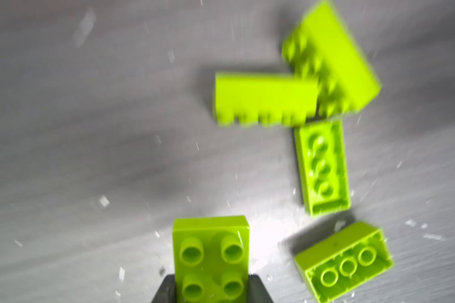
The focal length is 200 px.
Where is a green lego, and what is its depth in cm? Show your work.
Location: (320, 49)
Edge pixels: (302, 22), (358, 111)
Apparent size = sqrt((358 - 302)**2 + (111 - 22)**2) = 105 px
Physical size ~ 6.2 cm
Depth = focal length * physical size / apparent size = 200 * 6.2 / 105 = 11.8 cm
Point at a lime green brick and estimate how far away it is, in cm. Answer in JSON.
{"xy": [350, 258], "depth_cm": 15.2}
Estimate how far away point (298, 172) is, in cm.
16.4
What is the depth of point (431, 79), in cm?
16.2
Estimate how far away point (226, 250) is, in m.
0.081
